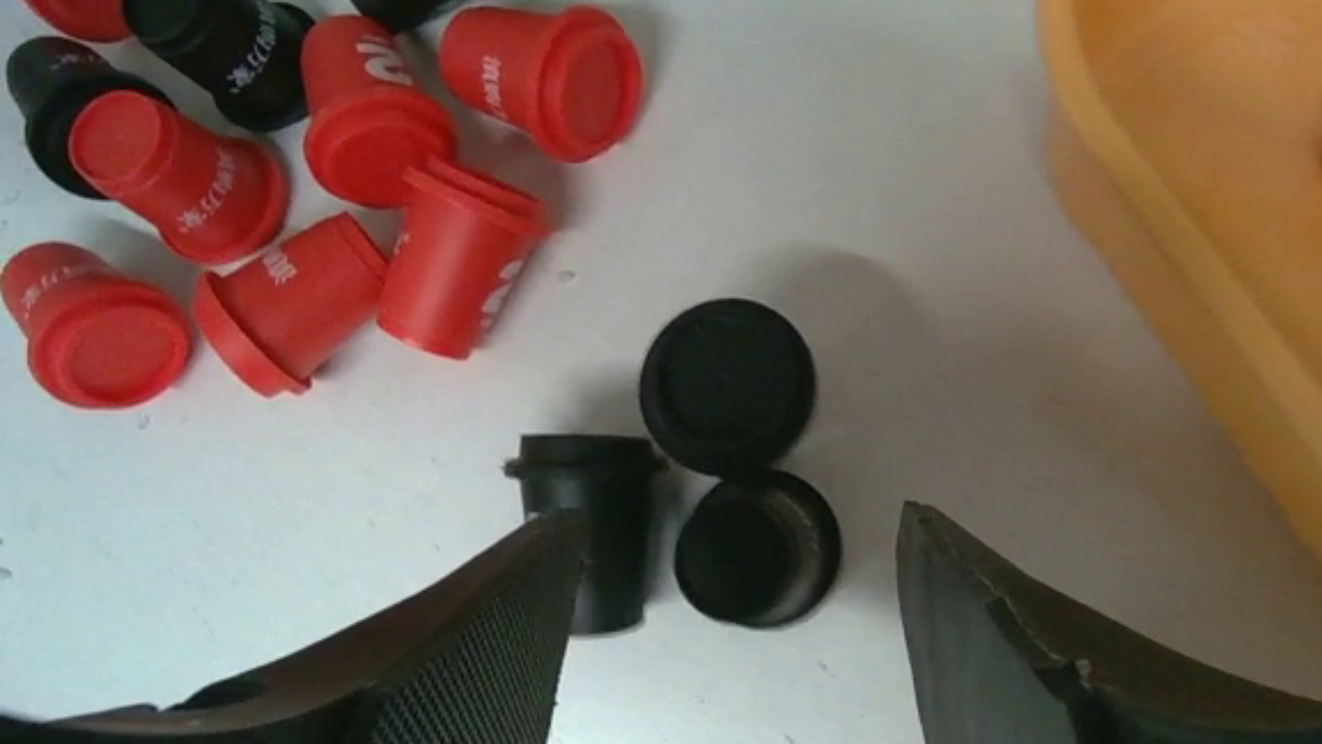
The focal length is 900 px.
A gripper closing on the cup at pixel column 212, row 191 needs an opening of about 3cm.
